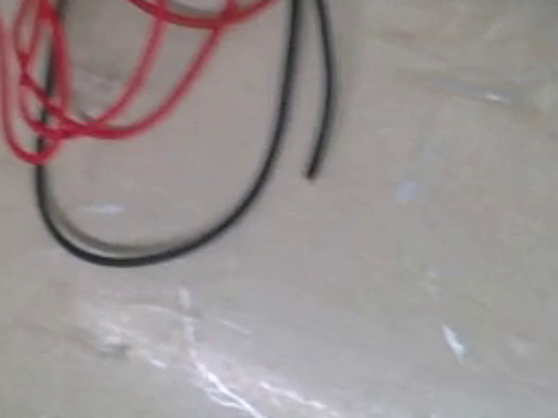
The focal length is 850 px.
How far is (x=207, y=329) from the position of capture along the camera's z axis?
269 millimetres

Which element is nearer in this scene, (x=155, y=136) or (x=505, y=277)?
(x=505, y=277)

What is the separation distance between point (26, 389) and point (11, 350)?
0.014 metres

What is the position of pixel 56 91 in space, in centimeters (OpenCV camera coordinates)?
(-7.4, -3.9, 27.5)

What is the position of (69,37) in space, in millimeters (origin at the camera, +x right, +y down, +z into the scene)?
(-69, -57, 271)

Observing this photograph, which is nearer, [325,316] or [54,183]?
[325,316]

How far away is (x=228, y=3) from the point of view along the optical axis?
254 millimetres

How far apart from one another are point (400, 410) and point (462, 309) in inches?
1.39

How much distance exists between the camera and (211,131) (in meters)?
0.261

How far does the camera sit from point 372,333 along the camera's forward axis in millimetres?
254

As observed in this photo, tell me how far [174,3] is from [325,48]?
5.0cm

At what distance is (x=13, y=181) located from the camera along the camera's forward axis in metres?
0.283

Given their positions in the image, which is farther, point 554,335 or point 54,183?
point 54,183

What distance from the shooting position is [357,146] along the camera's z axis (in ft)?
0.817

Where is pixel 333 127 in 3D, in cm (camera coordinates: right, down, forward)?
(1.5, -2.4, 25.0)

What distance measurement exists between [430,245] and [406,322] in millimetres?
24

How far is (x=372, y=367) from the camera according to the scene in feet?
0.837

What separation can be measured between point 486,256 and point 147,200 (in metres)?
0.104

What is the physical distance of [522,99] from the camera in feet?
0.772

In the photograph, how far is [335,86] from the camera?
0.249 m

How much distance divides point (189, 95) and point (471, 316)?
0.105m
